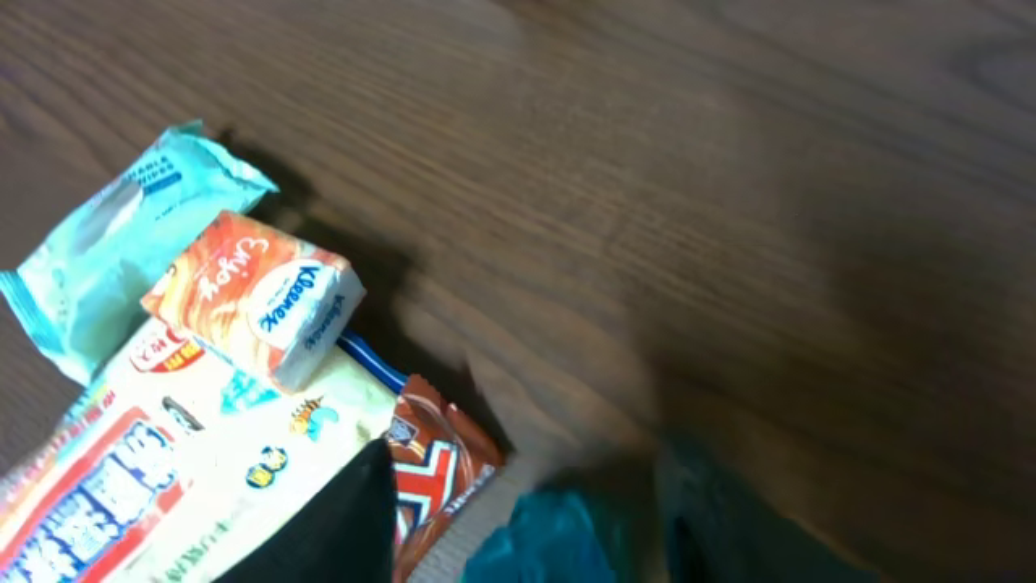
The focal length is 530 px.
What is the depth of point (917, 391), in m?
0.213
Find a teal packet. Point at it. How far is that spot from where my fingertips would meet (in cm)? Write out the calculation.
Where the fingertips would meet: at (511, 482), depth ≈ 9.5 cm
Teal packet: at (76, 289), depth ≈ 22.5 cm
Ahead = object depth - fingertip depth = 22.5 - 9.5 = 13.0 cm
Right of the fingertips ≈ -18.9 cm
Down from the fingertips ≈ -3.5 cm
Distance = √(ahead² + right² + down²) = √(13.0² + (-18.9)² + (-3.5)²) = 23.2 cm
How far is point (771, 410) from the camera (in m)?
0.216
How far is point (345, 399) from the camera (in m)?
0.207
